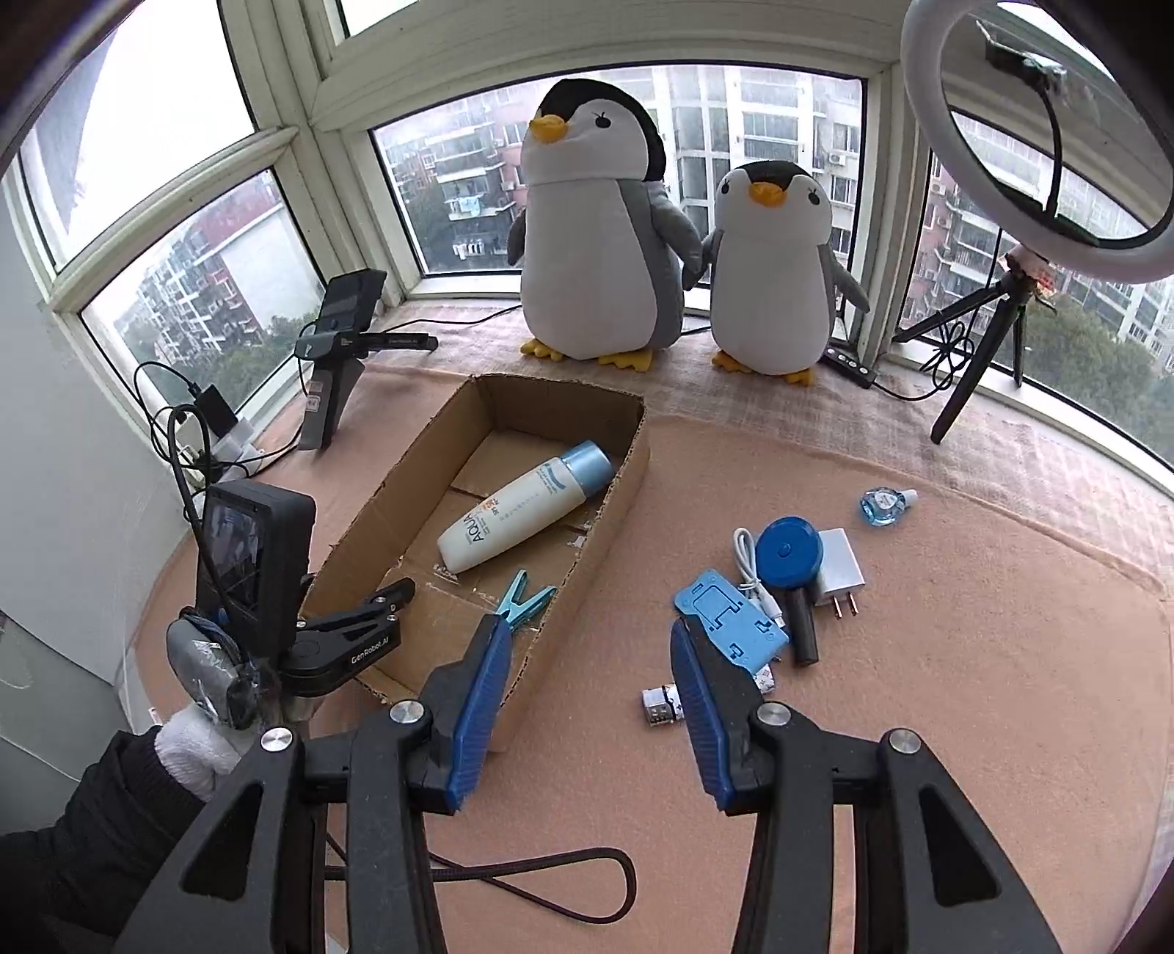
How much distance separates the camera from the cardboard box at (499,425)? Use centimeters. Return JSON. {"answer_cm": 41.7}
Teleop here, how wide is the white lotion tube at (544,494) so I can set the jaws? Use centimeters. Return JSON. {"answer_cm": 4.2}
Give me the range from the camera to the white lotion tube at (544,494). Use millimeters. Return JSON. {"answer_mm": 323}
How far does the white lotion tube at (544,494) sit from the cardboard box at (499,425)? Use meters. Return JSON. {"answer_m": 0.128}
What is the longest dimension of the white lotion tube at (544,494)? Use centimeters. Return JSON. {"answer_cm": 14.1}
